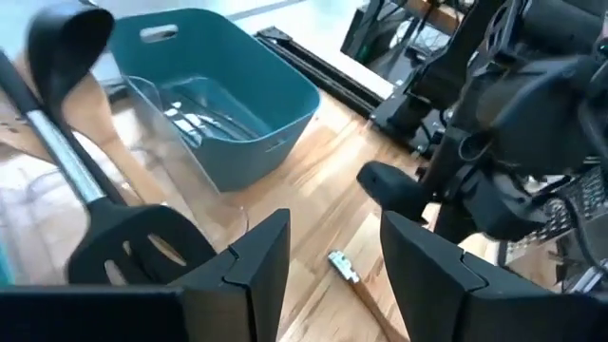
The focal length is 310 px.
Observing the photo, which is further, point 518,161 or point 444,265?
point 518,161

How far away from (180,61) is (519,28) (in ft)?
1.55

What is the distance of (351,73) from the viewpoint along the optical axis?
72.9cm

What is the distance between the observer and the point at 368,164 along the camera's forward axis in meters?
0.30

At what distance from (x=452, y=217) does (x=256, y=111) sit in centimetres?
35.0

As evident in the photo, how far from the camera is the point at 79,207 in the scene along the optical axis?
35.5 cm

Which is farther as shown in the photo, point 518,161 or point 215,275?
point 518,161

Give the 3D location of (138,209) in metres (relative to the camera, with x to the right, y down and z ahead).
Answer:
(-0.154, 0.033, 0.280)

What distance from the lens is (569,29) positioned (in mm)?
238

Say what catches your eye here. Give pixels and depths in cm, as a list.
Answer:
- black slotted spatula (142, 241): 28.6 cm

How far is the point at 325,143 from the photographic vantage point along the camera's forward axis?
0.55 m

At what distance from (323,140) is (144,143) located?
289mm

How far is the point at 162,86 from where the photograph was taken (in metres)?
0.51

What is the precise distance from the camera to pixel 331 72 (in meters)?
0.69

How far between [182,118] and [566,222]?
0.59 meters

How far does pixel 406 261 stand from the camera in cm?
8.3

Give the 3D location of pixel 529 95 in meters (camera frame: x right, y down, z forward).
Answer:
(0.147, -0.051, 0.200)

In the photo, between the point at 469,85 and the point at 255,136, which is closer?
the point at 469,85
